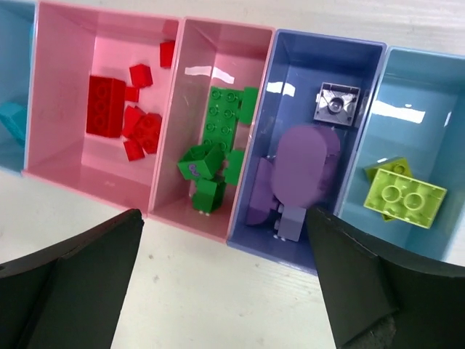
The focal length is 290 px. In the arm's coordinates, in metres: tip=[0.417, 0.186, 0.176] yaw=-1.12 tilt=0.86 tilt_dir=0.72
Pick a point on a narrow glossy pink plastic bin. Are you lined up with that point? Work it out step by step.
Narrow glossy pink plastic bin: at (207, 73)
Spot straight below the gripper: (265, 191)
Error right in the picture ~ -0.060 m
Error up in the picture ~ 0.112 m
Picture right, in the arm's axes = (cos(yaw), sin(yaw)) = (cos(-1.12), sin(-1.12)) = (0.436, -0.900)
Picture up, in the arm's axes = (-sin(yaw), cos(yaw)) = (0.900, 0.436)
Move = error right * picture right + error up * picture up = -0.060 * (0.436, -0.900) + 0.112 * (0.900, 0.436) = (0.075, 0.103) m
Target = tip + move = (0.417, 0.186) + (0.075, 0.103) = (0.492, 0.289) m
Length of the move = sqrt(0.075**2 + 0.103**2) = 0.127 m
Lined up (within 0.02 m)? 0.127 >= 0.02, so no
